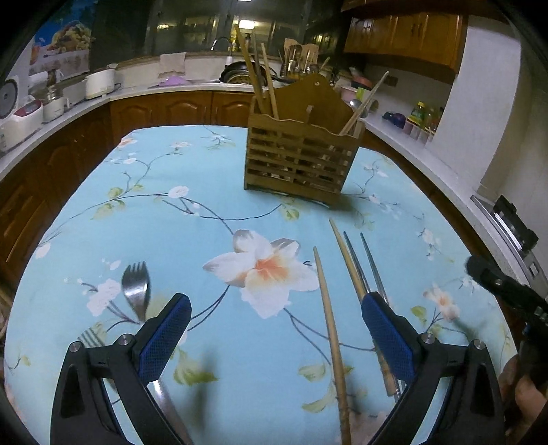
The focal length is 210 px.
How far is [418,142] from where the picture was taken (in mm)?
819

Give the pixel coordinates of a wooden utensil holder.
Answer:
[301,161]

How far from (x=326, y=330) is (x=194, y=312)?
5.27 inches

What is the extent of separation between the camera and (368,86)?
123.1cm

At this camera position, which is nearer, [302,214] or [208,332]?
[208,332]

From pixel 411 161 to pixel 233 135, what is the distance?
570 millimetres

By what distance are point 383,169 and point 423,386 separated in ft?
1.97

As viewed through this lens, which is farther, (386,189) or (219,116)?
(219,116)

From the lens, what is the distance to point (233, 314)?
0.637ft

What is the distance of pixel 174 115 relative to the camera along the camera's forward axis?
993 millimetres

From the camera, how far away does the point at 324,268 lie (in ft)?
0.83

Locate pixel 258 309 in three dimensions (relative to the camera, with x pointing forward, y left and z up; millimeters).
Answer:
(203, 18, -76)

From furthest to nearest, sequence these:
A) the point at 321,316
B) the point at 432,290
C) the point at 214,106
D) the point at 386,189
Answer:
the point at 214,106, the point at 386,189, the point at 432,290, the point at 321,316

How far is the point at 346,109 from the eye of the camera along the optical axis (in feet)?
0.83

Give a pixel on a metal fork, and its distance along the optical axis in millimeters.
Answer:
[136,291], 184 millimeters

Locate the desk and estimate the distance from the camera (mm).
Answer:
(164, 212), 272 mm

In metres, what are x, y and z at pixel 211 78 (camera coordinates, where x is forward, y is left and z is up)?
(1.256, 0.501, 1.211)

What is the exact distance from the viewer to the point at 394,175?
52.2 cm

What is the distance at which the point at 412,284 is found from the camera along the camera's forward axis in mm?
256

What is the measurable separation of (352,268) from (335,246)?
0.133 feet
